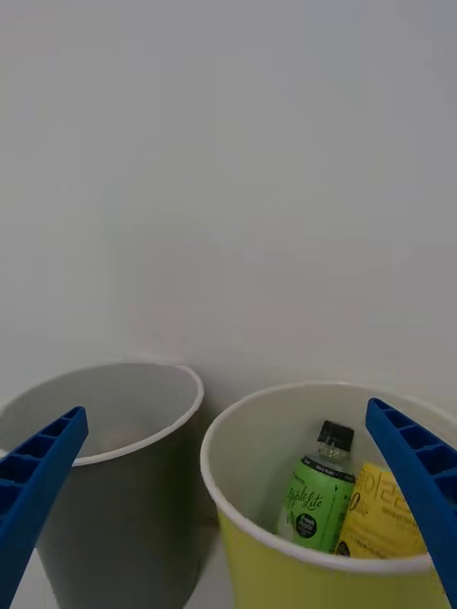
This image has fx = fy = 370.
Prompt: Quick one: the gray bin at (x=105, y=475) or the light green bin at (x=276, y=561), which is farther out from the camera?
Response: The gray bin

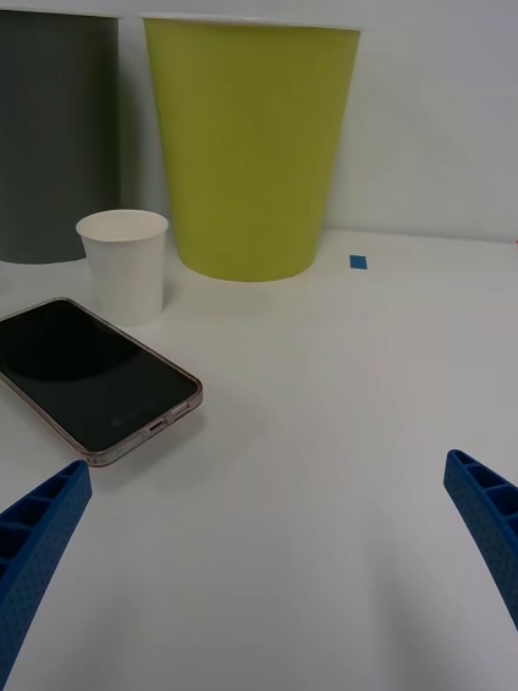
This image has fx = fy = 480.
Prompt: Quick one: the gray bin at (x=37, y=134) or the point at (x=496, y=109), which is farther out from the camera?
Response: The point at (x=496, y=109)

